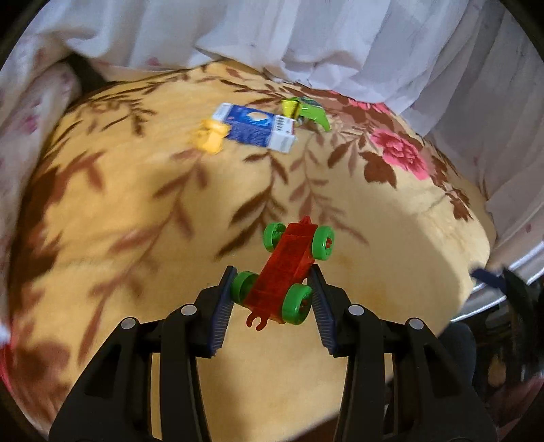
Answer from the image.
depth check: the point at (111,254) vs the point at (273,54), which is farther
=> point at (273,54)
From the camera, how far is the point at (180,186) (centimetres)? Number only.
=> 21.2
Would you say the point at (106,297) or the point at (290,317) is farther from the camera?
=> point at (106,297)
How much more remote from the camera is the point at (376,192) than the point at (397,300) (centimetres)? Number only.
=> 12.9
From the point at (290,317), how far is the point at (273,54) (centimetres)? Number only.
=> 48.8
